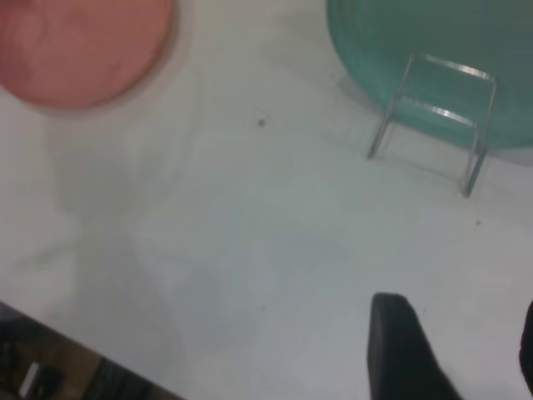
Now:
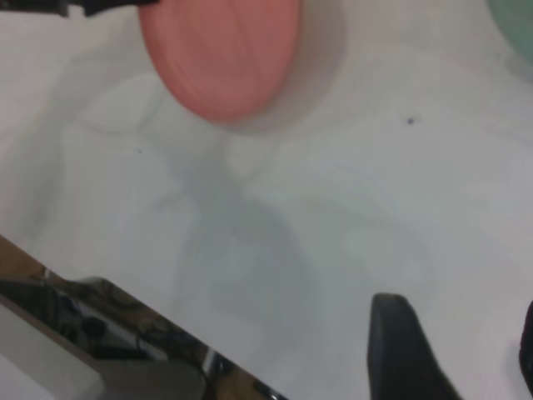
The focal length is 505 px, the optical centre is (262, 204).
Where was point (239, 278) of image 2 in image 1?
[90, 263]
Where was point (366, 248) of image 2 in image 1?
[216, 234]
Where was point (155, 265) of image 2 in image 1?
out of view
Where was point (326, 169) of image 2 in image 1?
[184, 163]
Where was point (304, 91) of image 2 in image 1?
[166, 92]
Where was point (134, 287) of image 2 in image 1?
out of view
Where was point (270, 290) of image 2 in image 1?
[122, 273]
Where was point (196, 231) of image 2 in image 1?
[45, 216]
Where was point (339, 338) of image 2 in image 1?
[187, 314]
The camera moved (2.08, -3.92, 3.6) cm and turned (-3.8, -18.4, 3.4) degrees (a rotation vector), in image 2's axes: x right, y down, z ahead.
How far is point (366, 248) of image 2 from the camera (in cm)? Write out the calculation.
Same point in image 1: (216, 234)
Lens distortion: small
With the camera's turn undone = (216, 234) rotated by (3.8, 18.4, -3.4) degrees = (381, 198)
Parallax in y = 198 − 248 = -50 px
Pixels from centre = 198 − 204 = -6 px
Depth = (focal length × move down − pixels from centre × move ahead) / parallax = (505 × (-3.92) − (-6) × 3.6) / (-50) = (-1979.6 − (-21.6)) / (-50) = -1958 / (-50) = 39.2 cm
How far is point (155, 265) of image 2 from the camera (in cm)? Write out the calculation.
Same point in image 1: out of view, so can't triangulate
Depth ≈ 48.7 cm
